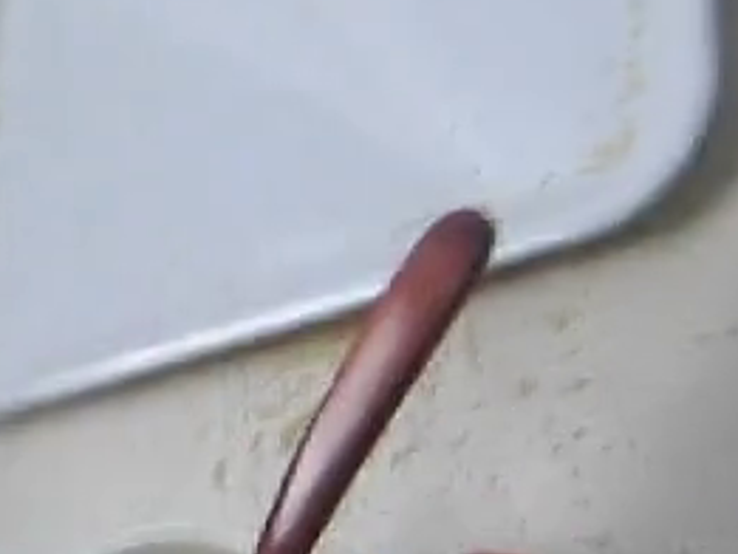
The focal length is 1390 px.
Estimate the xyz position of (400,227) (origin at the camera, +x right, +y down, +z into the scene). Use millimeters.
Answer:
(8, -12, 336)

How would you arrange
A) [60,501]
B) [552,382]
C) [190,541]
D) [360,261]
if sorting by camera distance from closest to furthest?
[190,541] < [552,382] < [360,261] < [60,501]

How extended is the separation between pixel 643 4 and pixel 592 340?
78 millimetres

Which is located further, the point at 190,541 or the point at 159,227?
the point at 159,227

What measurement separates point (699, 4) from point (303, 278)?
0.117 metres

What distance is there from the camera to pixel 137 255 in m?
0.390

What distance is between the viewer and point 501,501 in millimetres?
297

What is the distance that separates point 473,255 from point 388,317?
18mm

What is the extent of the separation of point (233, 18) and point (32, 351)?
11.1 centimetres

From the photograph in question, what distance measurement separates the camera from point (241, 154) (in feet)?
1.241

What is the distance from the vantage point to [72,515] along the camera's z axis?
376 mm

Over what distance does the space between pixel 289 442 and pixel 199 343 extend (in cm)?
3.7

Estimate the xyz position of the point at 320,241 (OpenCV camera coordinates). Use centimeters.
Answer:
(-1.2, -0.9, 35.0)

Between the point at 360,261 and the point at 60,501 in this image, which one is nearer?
the point at 360,261

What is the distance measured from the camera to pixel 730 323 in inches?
10.94

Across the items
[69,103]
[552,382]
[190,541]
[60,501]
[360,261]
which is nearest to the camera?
[190,541]

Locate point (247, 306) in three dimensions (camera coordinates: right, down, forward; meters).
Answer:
(-0.031, 0.008, 0.357)

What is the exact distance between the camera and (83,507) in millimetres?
375

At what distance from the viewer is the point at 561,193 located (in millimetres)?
310

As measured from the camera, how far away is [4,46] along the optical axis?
0.462 m

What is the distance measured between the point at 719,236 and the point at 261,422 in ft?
0.407

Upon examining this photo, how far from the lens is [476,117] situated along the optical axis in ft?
1.092

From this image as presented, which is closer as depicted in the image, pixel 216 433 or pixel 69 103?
pixel 216 433
